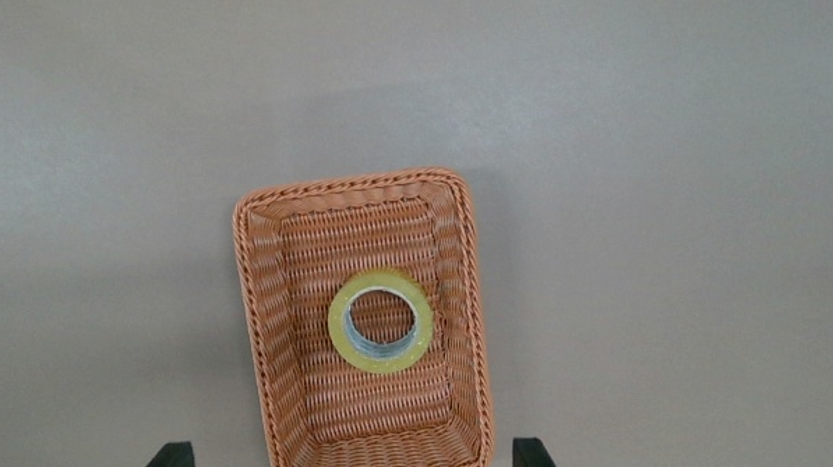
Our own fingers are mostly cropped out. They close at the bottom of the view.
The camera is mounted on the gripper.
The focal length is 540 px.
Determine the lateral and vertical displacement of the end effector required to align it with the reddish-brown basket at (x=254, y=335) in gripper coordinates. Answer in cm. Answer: 12.8 left; 7.4 down
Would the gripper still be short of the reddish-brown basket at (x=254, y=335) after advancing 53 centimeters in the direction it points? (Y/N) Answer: N.
